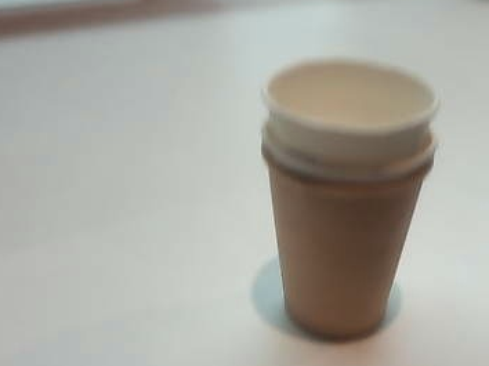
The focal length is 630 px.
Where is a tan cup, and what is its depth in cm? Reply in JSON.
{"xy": [343, 191], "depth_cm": 24.7}
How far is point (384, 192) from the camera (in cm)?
25.1
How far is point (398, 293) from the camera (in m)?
0.342
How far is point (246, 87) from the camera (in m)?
0.566
